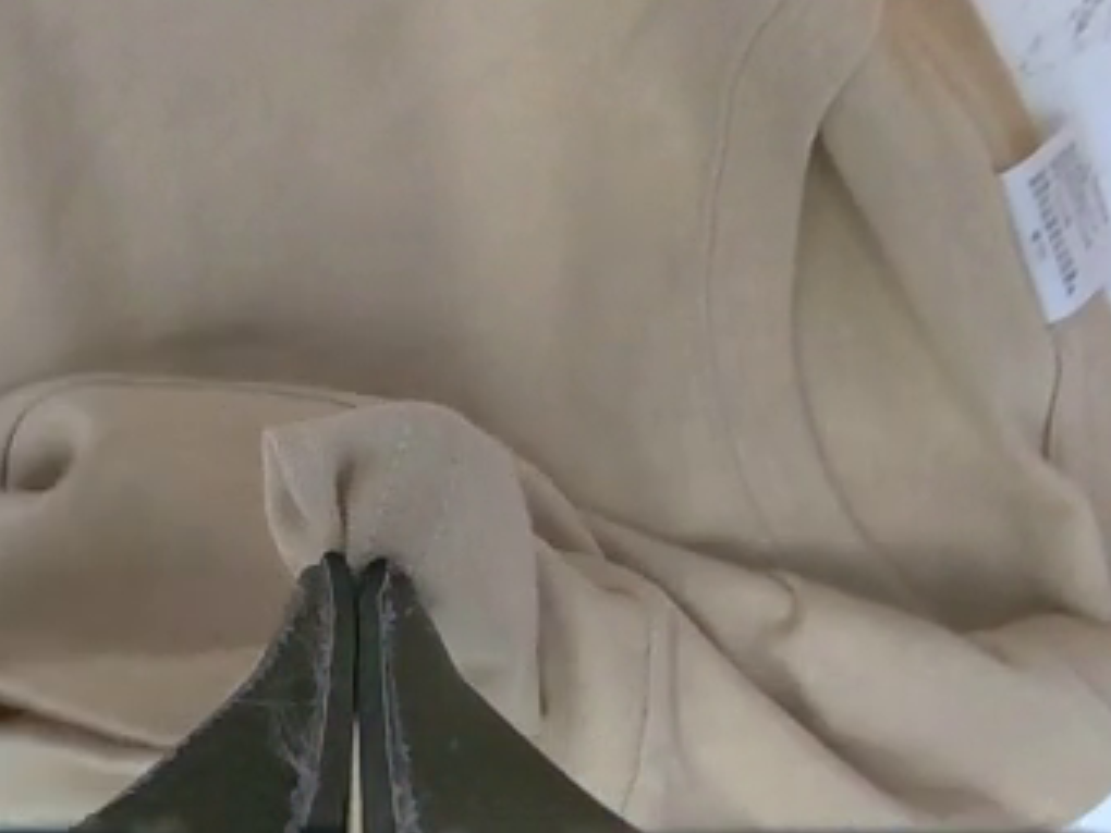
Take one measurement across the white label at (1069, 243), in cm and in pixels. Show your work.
Actual size ≈ 2.9 cm
Edge pixels: (1039, 153), (1088, 298)
Size in the image = √((1088 - 1039)² + (298 - 153)²) = 153 px
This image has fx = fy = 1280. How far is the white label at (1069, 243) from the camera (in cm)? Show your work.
Depth = focal length · actual size / size in the image = 1280 · 2.9 / 153 = 24.3 cm
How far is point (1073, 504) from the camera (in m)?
0.26
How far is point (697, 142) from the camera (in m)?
0.26
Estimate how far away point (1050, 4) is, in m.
0.25
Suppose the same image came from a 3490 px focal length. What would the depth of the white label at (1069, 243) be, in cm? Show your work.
Depth = focal length · actual size / size in the image = 3490 · 2.9 / 153 = 66.2 cm
